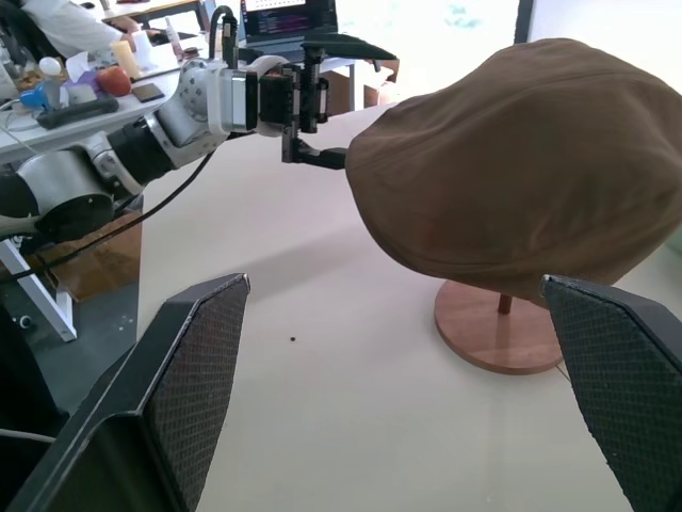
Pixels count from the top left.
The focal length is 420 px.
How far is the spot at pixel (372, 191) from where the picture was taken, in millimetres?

approximately 292 millimetres

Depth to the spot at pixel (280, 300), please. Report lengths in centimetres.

approximately 47.8 centimetres

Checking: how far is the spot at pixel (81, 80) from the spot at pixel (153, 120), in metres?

approximately 1.034 metres

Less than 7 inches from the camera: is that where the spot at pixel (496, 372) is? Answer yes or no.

no

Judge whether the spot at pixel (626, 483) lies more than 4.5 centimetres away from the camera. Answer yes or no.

yes

